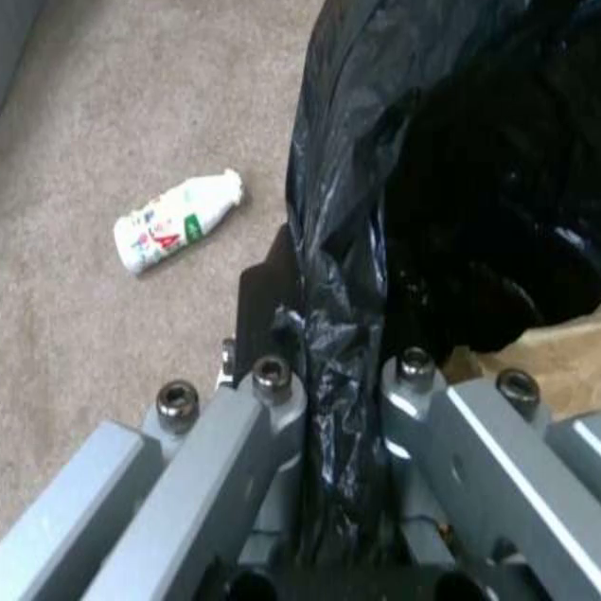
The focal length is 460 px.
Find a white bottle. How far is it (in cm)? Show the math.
Position in the image: (183, 216)
Opposite edges: (118, 251), (240, 182)
Size in the image = √((240 − 118)² + (251 − 182)²) = 140 px
Actual size ≈ 14.5 cm
Depth = focal length × actual size ÷ size in the image = 460 × 14.5 ÷ 140 = 47.6 cm
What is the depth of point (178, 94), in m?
0.656
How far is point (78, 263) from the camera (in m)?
0.555
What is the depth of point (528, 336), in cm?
22.1
